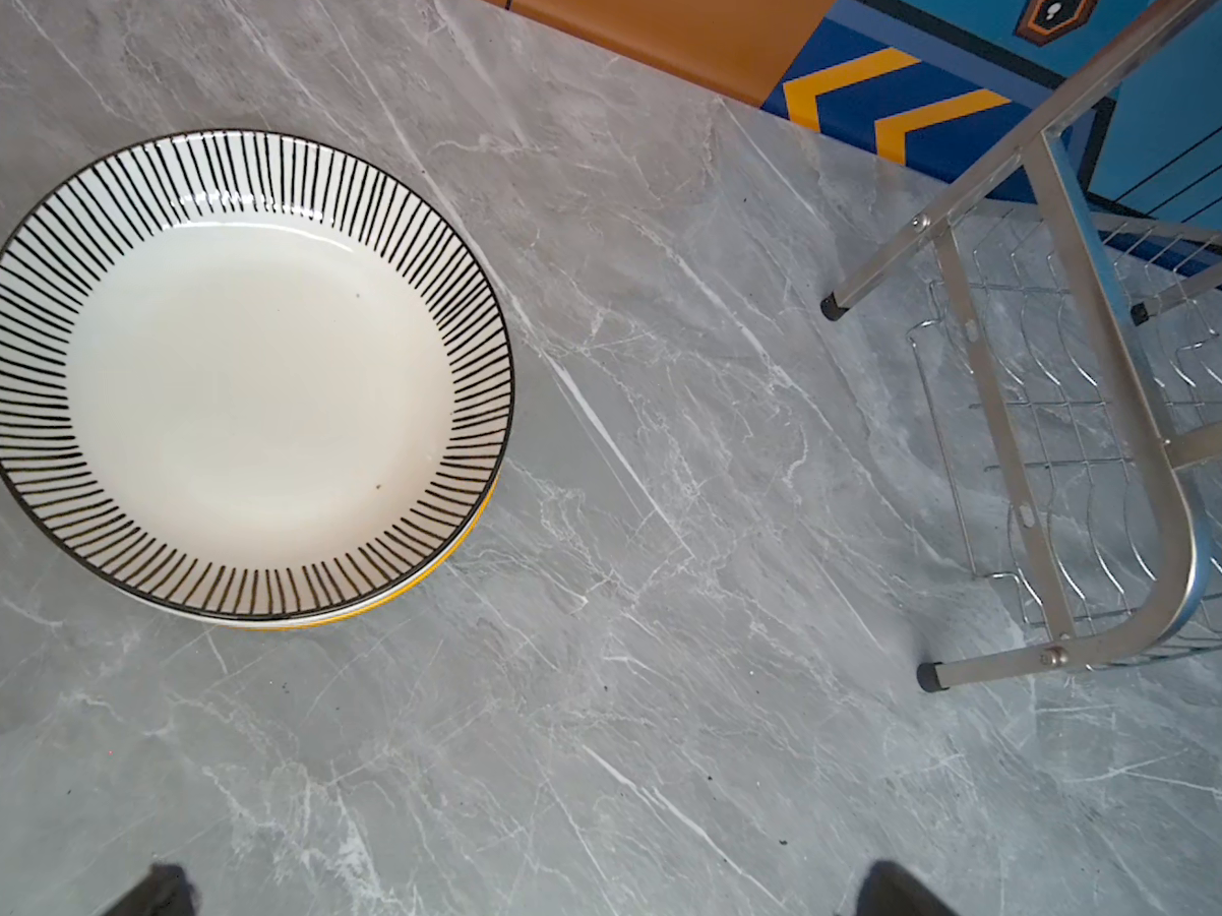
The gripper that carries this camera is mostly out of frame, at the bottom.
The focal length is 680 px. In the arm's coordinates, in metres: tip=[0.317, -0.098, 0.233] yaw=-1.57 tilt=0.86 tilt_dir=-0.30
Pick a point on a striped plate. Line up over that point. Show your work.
Striped plate: at (253, 379)
Where the gripper would land: (369, 814)
Offset right in the image ≈ -0.067 m
Offset up in the image ≈ 0.179 m
Image right, in the arm's axes = (cos(yaw), sin(yaw)) = (cos(-1.57), sin(-1.57)) = (0.001, -1.000)
Image up, in the arm's axes = (-sin(yaw), cos(yaw)) = (1.000, 0.001)
Move = offset right × image right + offset up × image up = -0.067 × (0.001, -1.000) + 0.179 × (1.000, 0.001) = (0.179, 0.067) m
New position = tip + move = (0.317, -0.098) + (0.179, 0.067) = (0.496, -0.031) m
Length of the move = √(0.179² + 0.067²) = 0.191 m
Lined up already (within 0.02 m)? 0.191 ≥ 0.02, so no
